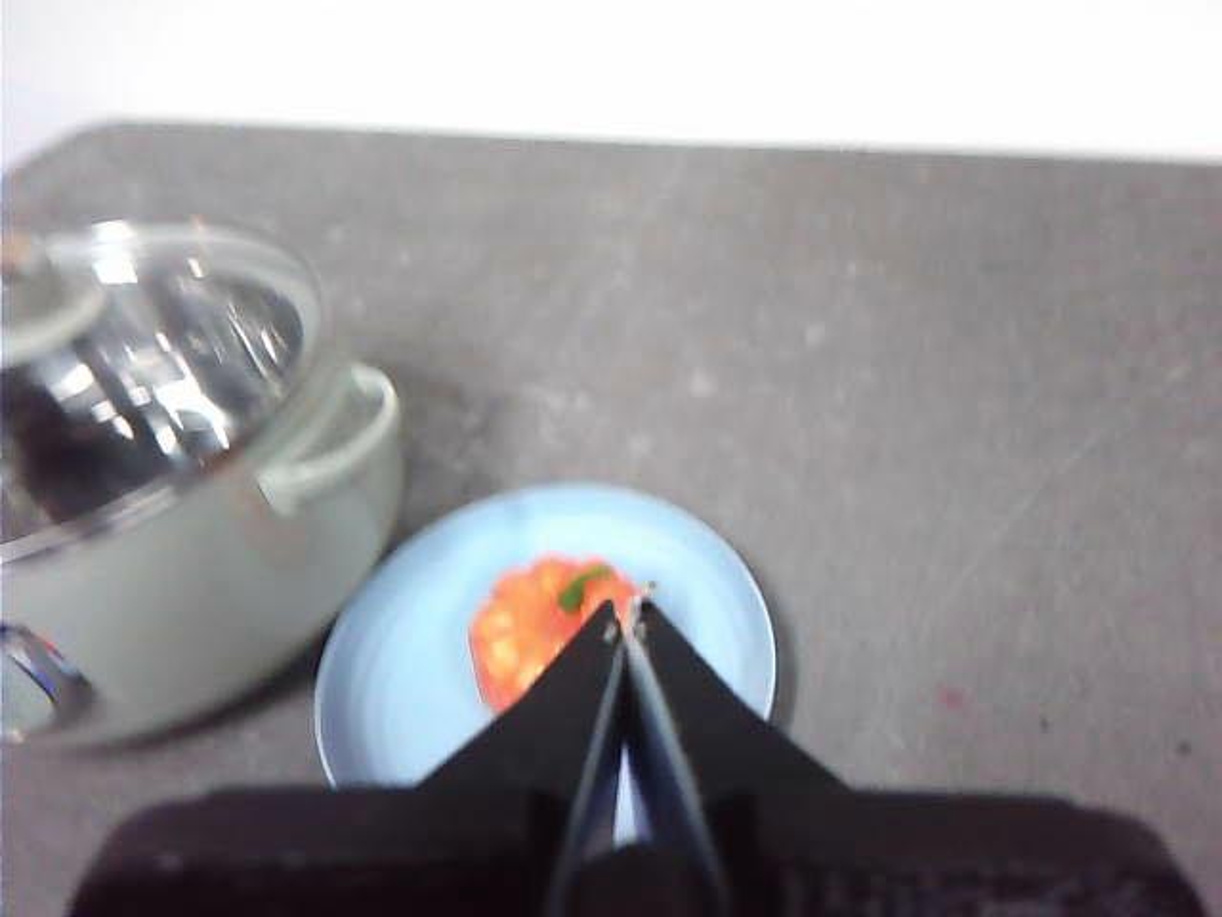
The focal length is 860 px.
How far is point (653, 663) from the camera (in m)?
0.105
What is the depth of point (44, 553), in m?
0.295
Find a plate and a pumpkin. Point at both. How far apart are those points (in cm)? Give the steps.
Plate: pixel (401, 686), depth ≈ 39.4 cm
Pumpkin: pixel (524, 631), depth ≈ 34.7 cm
Offset across the image ≈ 7.0 cm
Depth offset = 39.4 - 34.7 = 4.7 cm
Straight-line distance = sqrt(offset across the image^2 + depth offset^2) = sqrt(7.0^2 + 4.7^2) = 8.4 cm
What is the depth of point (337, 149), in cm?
82.6
